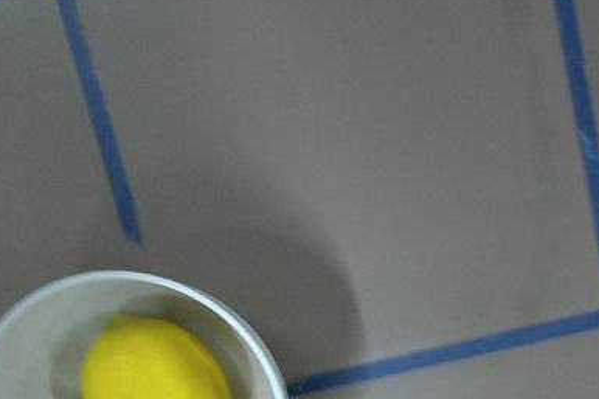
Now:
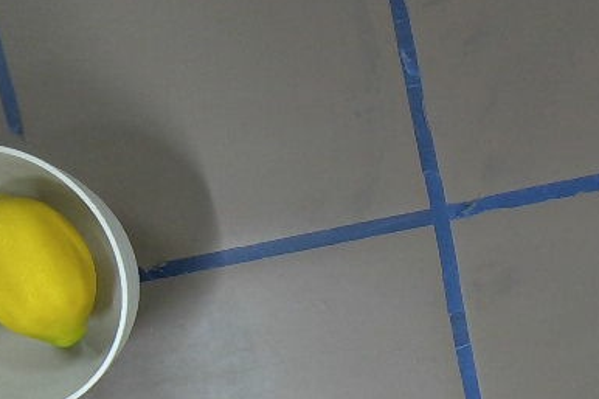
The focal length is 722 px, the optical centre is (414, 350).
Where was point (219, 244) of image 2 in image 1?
[366, 355]
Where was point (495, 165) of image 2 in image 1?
out of view
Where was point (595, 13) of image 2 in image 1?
out of view
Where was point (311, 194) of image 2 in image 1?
[472, 297]
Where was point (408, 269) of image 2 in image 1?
[584, 376]
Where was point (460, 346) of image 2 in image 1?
out of view
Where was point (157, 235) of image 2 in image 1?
[294, 347]
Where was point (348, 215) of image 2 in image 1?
[515, 318]
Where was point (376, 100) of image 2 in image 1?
[549, 188]
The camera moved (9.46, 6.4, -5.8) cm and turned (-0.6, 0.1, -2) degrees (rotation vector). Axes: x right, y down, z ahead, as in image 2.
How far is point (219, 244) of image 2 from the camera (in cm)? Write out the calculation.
Same point in image 1: (366, 355)
Lens distortion: small
Without the rotation = (366, 355) rotated by (0.6, -0.1, 2) degrees = (365, 346)
Disparity in x = 365 − 219 = 146 px
Pixels from centre = 365 − 414 = -49 px
Depth = (focal length × move right − pixels from centre × move ahead) / disparity = (722 × 9.46 − (-49) × (-5.8)) / 146 = (6830.12 − 284.2) / 146 = 6545.92 / 146 = 44.8 cm
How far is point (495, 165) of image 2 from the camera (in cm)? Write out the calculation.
Same point in image 1: out of view, so can't triangulate
Estimated depth ≈ 43.5 cm
